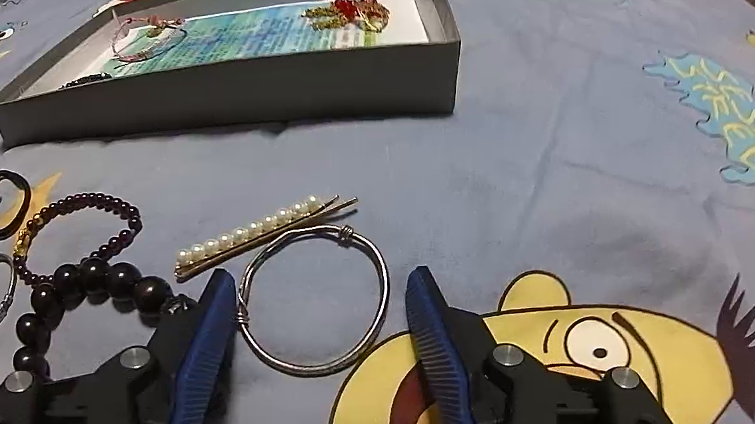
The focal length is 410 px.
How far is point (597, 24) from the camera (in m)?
0.257
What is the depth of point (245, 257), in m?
0.137
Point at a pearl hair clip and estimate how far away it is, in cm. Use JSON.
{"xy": [209, 254], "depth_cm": 13.9}
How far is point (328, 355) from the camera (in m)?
0.113
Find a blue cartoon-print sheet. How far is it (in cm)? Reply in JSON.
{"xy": [631, 188], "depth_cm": 12.6}
